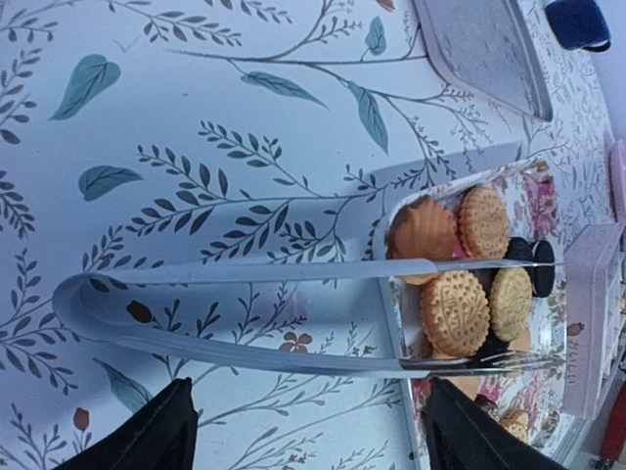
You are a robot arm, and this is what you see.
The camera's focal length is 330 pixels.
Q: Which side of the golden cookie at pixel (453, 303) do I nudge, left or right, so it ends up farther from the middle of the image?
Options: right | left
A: left
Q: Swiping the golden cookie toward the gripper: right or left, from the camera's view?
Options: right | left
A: left
